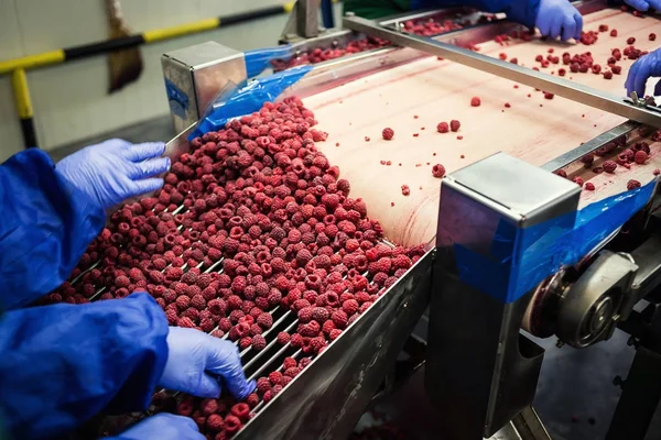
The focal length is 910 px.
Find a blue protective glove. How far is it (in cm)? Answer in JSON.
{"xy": [116, 169], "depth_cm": 140.9}
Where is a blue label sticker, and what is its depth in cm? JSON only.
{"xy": [176, 99], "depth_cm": 157.7}
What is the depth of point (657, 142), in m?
1.446
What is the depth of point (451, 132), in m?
1.491
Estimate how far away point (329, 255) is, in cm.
132.1
